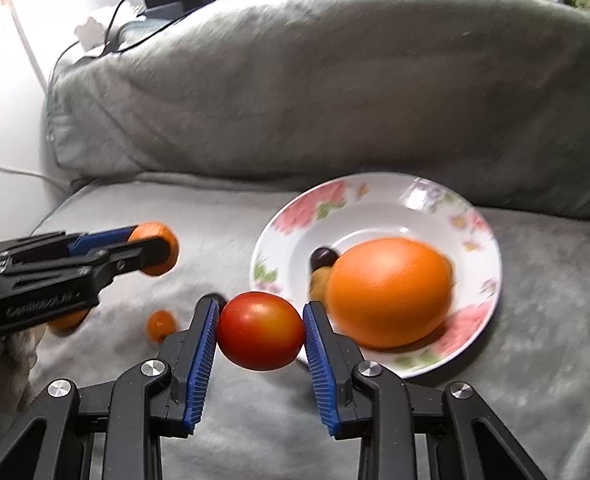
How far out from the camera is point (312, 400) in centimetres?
17.4

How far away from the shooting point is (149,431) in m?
0.054

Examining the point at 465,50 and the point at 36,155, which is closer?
the point at 465,50

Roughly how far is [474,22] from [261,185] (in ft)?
0.892

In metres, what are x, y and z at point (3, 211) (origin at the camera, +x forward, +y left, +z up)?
(0.337, 0.462, 0.041)

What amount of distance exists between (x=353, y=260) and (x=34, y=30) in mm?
599

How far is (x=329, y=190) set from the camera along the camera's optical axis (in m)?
0.270

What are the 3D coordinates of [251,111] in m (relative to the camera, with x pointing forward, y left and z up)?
(0.266, 0.038, 0.116)

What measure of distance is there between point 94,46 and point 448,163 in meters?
0.482

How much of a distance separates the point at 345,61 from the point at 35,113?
50.1 cm

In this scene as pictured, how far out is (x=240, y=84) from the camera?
249mm

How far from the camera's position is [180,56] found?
245 mm

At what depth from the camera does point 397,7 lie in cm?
17.1

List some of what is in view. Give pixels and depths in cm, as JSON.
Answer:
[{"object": "floral plate", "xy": [382, 208], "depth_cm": 26.1}, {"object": "red tomato", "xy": [259, 338], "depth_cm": 10.6}]

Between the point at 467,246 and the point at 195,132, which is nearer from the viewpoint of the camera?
the point at 467,246

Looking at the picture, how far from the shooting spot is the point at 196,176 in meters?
0.379

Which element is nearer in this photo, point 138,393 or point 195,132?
point 138,393

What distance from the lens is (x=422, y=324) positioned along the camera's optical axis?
0.153 m
